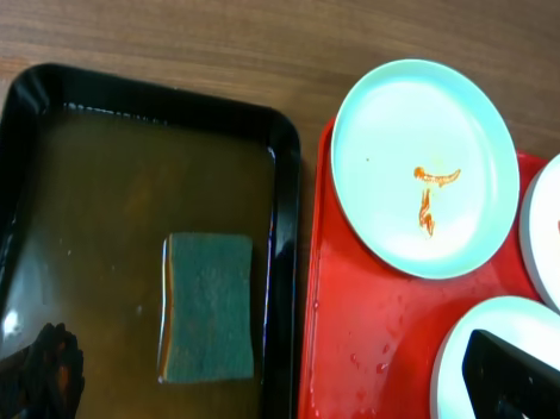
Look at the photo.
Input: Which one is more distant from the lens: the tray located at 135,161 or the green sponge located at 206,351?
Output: The tray
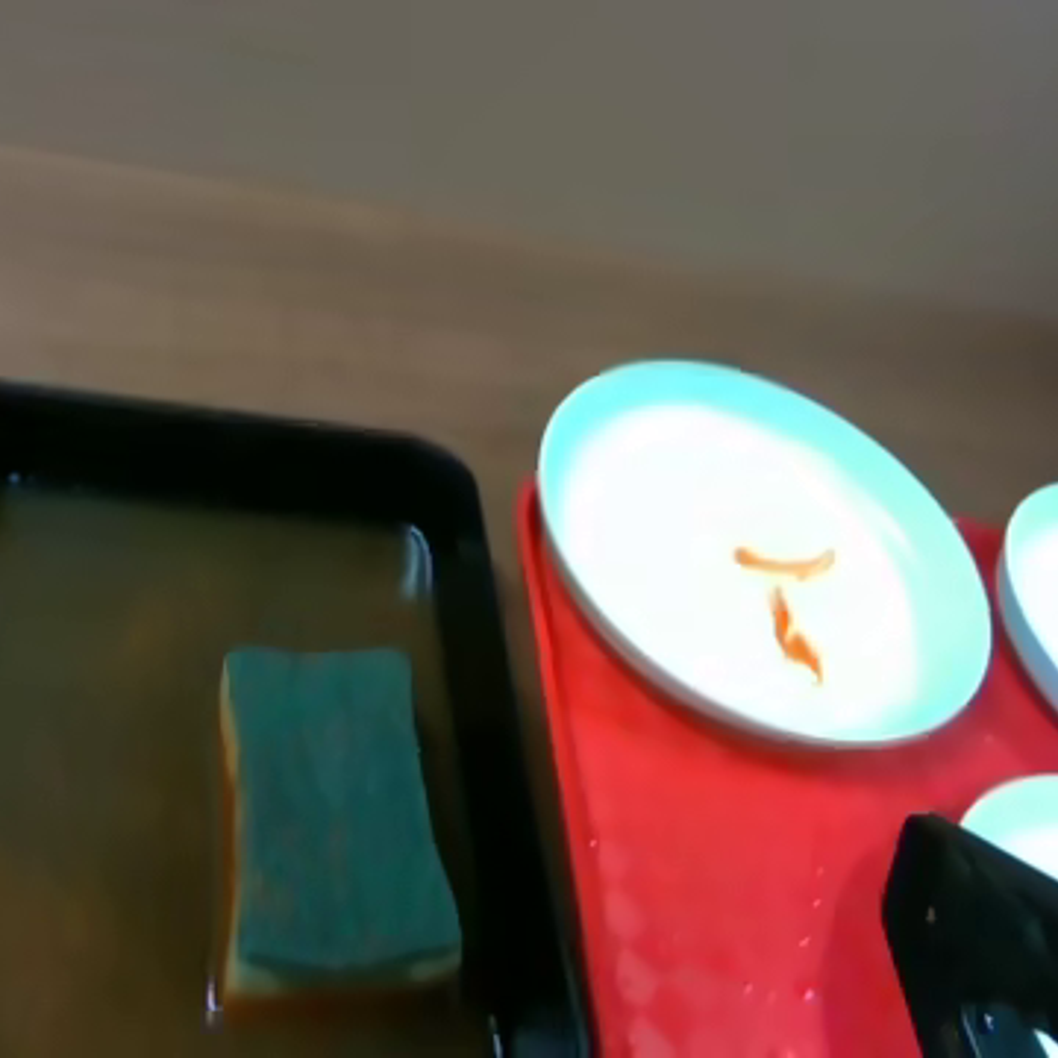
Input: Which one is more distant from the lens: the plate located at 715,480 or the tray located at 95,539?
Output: The plate
